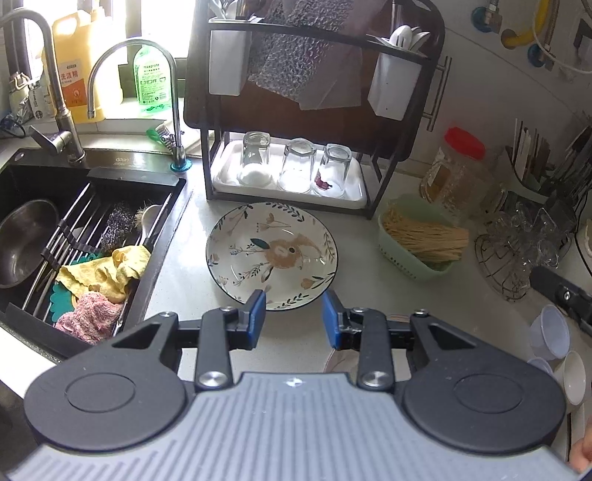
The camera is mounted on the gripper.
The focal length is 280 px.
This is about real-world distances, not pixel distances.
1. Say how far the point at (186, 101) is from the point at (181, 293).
Approximately 32.2 cm.
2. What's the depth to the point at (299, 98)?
Approximately 34.9 cm.
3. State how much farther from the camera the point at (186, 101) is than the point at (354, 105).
Approximately 5.9 cm.
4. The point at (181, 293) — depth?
Approximately 35.1 cm.
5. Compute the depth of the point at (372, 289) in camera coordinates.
Approximately 40.3 cm.
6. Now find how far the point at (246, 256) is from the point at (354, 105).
Approximately 27.0 cm.
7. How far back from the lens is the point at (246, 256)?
Approximately 40.0 cm.
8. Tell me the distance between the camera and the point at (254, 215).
Approximately 44.0 cm.
